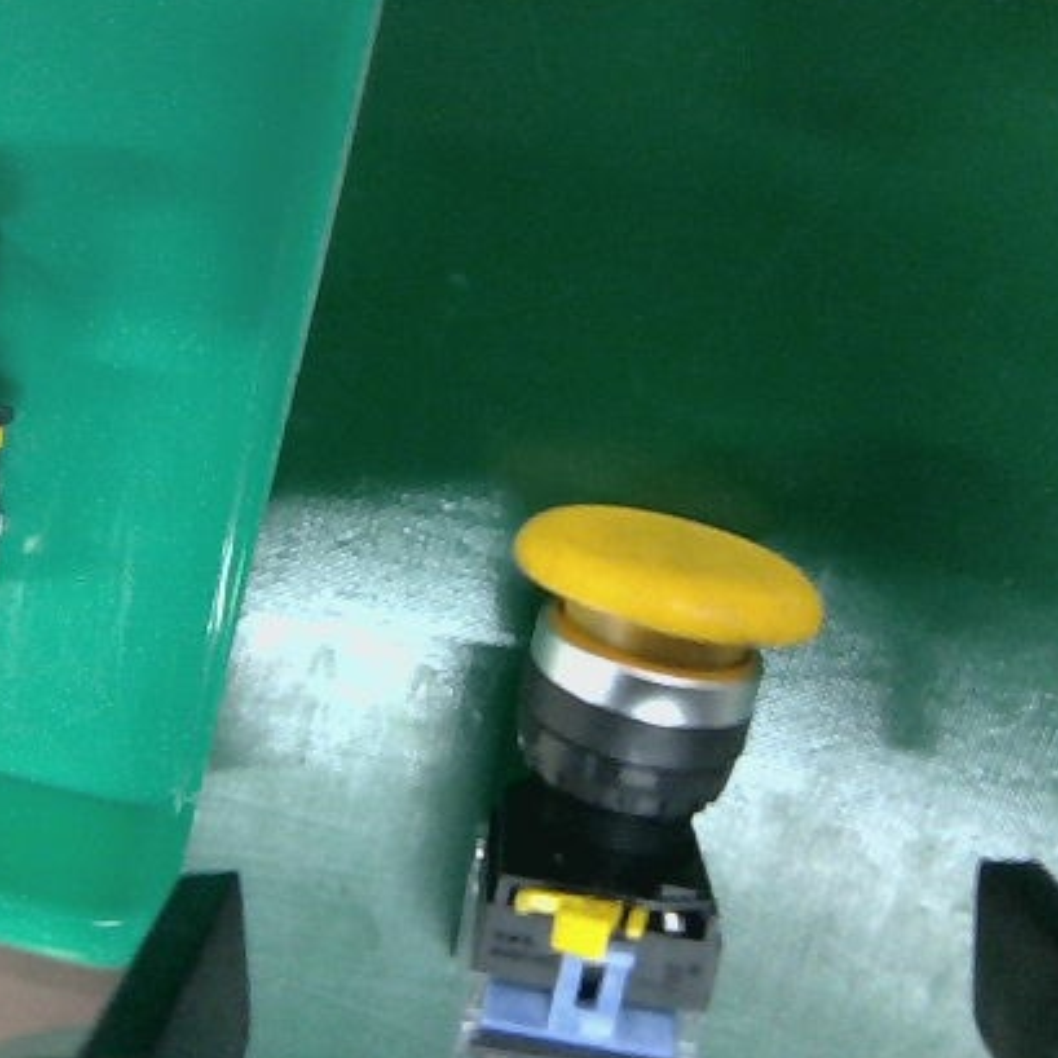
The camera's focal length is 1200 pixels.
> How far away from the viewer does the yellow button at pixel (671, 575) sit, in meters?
0.147 meters
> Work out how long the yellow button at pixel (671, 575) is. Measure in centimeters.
4.0 centimeters
